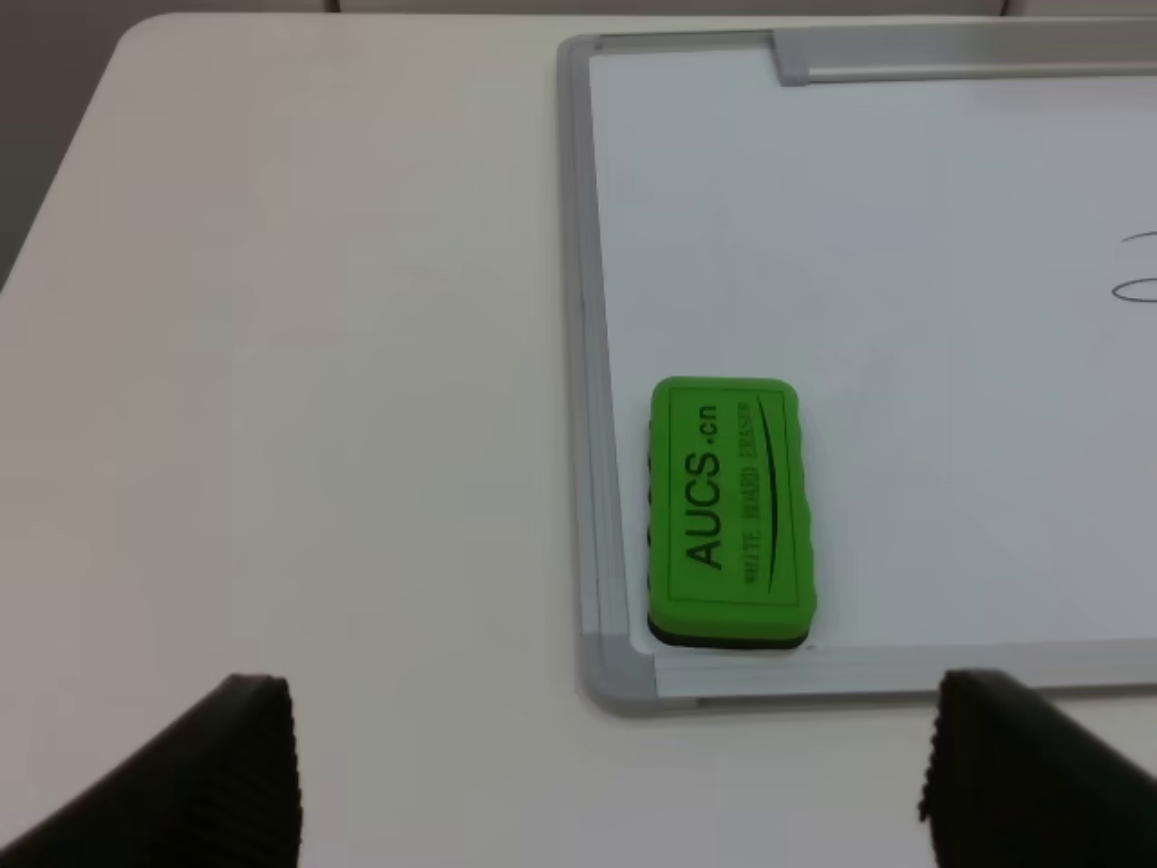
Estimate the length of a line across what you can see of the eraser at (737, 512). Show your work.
Physical size ≈ 5.8 cm
Edge pixels: (649, 512), (808, 512)
Apparent size = 808 − 649 = 159 px
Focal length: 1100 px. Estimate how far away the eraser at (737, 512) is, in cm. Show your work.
Depth = focal length × physical size ÷ apparent size = 1100 × 5.8 ÷ 159 = 40.1 cm
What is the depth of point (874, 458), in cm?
45.0
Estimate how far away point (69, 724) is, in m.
0.384
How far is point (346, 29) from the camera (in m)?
0.634
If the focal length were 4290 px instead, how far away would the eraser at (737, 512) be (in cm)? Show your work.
Depth = focal length × physical size ÷ apparent size = 4290 × 5.8 ÷ 159 = 156.5 cm
